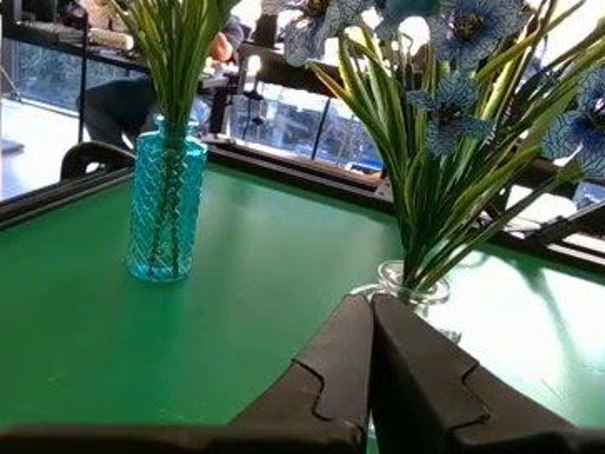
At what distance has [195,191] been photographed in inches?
17.73

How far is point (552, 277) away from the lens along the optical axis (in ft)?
2.268

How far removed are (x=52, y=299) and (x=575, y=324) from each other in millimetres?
512

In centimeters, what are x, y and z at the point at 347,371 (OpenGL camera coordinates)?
(0.6, -1.9, -7.2)

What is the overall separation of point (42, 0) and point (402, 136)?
261.0cm

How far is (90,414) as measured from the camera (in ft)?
1.062

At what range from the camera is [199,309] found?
0.450m

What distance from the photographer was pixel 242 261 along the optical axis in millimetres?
547

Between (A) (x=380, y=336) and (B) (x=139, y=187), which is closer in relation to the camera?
(A) (x=380, y=336)

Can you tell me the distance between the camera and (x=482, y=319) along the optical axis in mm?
538

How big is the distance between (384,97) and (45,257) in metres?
0.358

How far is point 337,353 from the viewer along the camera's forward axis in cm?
7.8

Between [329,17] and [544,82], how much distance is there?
0.313ft

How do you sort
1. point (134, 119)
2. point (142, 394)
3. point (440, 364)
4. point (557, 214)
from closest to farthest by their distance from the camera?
point (440, 364) < point (142, 394) < point (557, 214) < point (134, 119)

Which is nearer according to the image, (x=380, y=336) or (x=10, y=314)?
(x=380, y=336)

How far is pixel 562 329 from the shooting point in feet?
1.820

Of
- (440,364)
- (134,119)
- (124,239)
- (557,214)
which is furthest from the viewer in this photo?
(134,119)

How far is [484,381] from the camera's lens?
69mm

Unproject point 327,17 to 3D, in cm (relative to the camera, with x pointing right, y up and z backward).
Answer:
(1.0, 8.3, -21.3)

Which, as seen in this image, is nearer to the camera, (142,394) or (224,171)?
(142,394)

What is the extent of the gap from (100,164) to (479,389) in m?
0.668

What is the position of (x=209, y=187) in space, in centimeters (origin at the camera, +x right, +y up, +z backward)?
(-12.4, 5.2, -72.4)

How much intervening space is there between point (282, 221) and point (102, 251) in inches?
9.10
